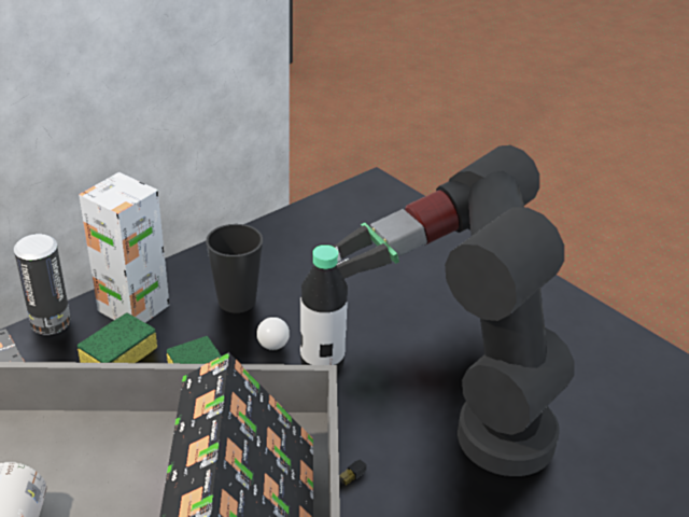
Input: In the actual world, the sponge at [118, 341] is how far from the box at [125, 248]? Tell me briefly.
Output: approx 0.122 m
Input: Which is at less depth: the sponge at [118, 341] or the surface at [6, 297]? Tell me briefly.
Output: I'd say the sponge at [118, 341].
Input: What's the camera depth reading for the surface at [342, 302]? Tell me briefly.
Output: Depth: 1.135 m.
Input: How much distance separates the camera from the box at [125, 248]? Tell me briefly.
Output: The camera is 1.169 m from the box at [125, 248].
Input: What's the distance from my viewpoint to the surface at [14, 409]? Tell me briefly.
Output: Looks like 1.119 m.
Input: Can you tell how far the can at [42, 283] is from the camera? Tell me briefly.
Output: 1.181 m from the camera.
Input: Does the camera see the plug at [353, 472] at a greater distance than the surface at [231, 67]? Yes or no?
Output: no
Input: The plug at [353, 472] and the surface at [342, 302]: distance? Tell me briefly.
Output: Estimated: 0.210 m.
